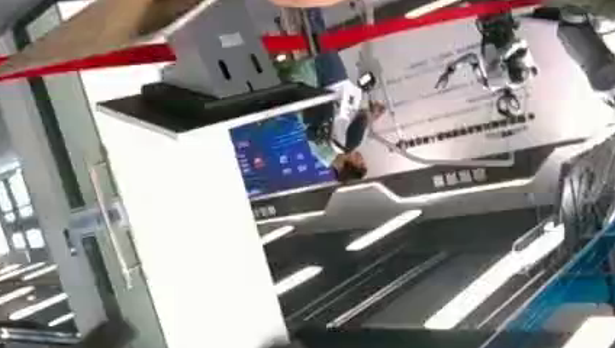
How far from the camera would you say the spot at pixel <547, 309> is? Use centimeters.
416 centimeters
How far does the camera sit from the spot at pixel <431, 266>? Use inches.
244 inches
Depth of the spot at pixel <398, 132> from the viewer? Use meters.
7.25 meters
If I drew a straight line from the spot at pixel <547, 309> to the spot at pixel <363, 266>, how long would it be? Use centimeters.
257 centimeters
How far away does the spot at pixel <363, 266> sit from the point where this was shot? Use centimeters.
655 centimeters
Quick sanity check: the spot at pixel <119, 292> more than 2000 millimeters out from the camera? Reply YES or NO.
YES
